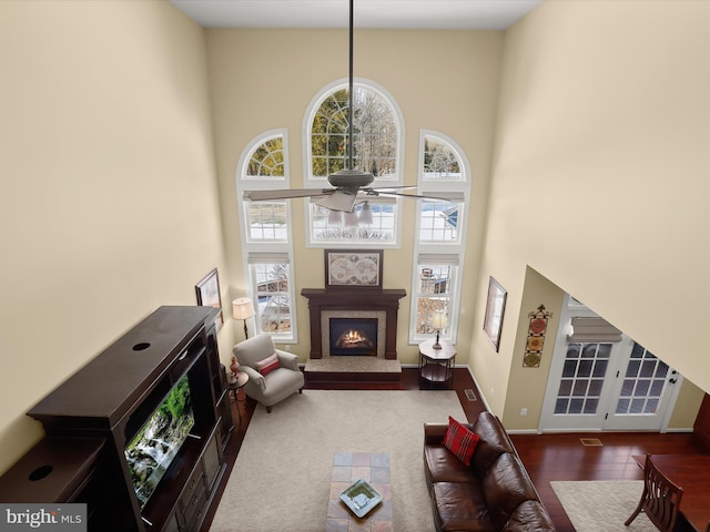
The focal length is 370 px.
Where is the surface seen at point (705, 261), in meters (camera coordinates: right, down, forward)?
(2.09, -0.03, 2.21)

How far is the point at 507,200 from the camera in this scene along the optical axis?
17.4 feet

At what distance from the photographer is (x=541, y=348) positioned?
5016mm

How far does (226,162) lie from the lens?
601cm

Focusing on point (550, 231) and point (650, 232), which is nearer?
point (650, 232)

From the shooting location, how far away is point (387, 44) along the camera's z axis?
18.0 feet

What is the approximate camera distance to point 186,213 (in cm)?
500

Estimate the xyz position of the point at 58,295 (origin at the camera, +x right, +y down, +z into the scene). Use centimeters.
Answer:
(-226, 22, 281)

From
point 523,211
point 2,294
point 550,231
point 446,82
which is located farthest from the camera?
point 446,82

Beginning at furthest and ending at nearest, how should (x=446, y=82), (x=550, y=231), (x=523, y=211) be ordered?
1. (x=446, y=82)
2. (x=523, y=211)
3. (x=550, y=231)

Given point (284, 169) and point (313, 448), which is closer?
point (313, 448)

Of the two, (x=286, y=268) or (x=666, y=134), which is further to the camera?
(x=286, y=268)

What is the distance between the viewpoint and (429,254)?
255 inches

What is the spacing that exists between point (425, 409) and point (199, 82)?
6.01 m

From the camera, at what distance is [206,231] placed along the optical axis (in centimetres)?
566

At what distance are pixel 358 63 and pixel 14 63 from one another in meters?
4.21

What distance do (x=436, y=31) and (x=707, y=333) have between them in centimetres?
510

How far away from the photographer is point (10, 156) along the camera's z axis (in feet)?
7.99

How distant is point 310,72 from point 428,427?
530cm

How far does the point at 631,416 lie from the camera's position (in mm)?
5465

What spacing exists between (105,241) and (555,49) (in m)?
4.95

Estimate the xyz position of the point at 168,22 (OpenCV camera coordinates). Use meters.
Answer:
(-2.26, -2.95, 4.48)

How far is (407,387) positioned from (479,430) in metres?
2.15
